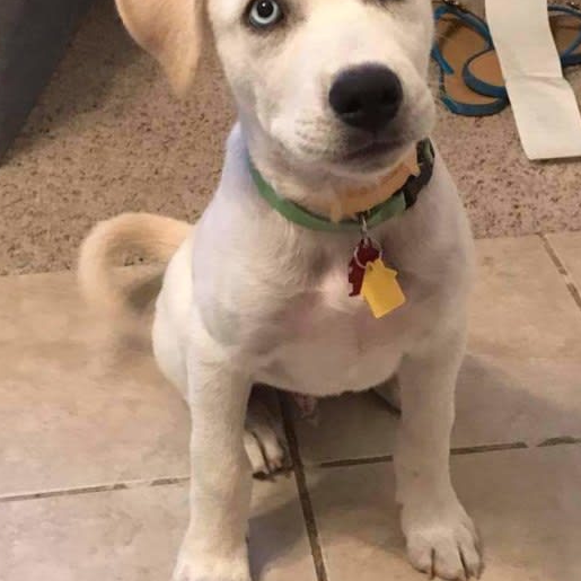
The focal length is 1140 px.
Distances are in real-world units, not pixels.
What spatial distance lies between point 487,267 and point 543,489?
1.35ft

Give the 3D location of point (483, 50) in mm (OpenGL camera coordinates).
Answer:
(363, 452, -2128)

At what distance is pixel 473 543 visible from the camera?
1212mm

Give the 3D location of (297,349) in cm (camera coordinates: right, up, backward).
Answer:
(1, -5, -105)

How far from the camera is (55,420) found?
4.58 ft

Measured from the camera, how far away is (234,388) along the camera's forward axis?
1088 millimetres

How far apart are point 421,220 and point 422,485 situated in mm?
316

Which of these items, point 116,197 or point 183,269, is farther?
point 116,197

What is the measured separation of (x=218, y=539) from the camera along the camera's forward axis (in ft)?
3.81

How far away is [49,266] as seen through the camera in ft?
5.43

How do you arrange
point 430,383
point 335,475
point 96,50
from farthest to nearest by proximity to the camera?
point 96,50, point 335,475, point 430,383

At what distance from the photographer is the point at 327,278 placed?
1018mm

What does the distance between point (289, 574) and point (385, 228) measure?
0.41m

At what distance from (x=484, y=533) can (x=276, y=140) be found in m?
0.56

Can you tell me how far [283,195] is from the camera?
99 centimetres

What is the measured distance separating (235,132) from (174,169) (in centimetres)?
81

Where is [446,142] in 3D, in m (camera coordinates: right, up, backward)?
(0.26, 0.25, -1.92)

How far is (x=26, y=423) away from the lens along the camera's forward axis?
1390mm

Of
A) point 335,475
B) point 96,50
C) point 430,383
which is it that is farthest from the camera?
point 96,50

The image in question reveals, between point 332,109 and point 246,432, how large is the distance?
58cm

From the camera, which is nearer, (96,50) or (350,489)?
(350,489)

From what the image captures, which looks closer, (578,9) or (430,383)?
(430,383)

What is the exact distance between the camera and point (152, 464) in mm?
1337
